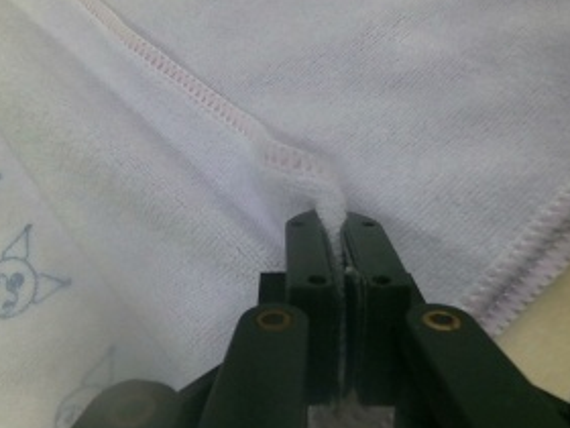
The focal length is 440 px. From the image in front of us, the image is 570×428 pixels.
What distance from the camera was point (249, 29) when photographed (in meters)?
0.160

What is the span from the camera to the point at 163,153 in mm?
147

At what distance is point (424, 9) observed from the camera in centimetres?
13.3

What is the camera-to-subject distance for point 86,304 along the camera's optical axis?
126 mm

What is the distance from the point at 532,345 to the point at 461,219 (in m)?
0.033

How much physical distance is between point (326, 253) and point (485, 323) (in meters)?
0.037

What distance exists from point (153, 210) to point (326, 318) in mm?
78

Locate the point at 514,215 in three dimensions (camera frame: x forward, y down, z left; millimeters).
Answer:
(95, 0, -50)

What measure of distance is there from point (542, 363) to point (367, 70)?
9.2 centimetres

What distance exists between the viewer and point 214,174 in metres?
0.135

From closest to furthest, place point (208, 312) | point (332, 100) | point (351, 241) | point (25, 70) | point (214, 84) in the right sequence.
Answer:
point (351, 241)
point (208, 312)
point (332, 100)
point (214, 84)
point (25, 70)

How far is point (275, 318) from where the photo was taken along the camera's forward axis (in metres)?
0.071

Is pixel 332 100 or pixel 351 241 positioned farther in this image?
pixel 332 100

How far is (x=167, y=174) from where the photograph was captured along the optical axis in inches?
5.57

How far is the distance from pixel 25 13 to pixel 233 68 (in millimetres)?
110

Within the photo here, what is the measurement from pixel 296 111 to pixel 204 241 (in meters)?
0.048

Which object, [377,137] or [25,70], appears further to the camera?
[25,70]

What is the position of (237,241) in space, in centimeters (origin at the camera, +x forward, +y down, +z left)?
(12.0, 0.7, 1.3)

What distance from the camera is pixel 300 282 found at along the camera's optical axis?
7.6 cm

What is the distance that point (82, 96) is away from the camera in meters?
0.170

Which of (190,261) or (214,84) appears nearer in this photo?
(190,261)

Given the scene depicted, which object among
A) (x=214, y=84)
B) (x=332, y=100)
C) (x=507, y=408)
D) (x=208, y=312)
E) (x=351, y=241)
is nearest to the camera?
(x=507, y=408)

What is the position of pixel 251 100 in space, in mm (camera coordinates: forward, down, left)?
(144, -37, 11)
